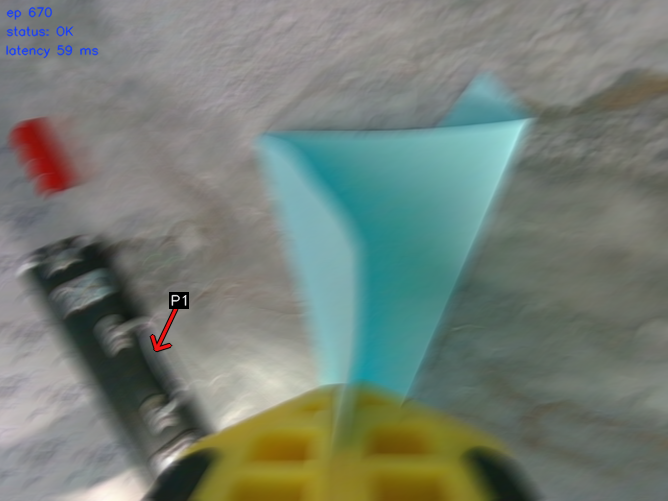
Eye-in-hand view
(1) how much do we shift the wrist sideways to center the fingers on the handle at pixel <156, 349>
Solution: Left: 18.7cm
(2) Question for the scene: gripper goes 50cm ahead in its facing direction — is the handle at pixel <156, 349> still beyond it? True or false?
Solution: False
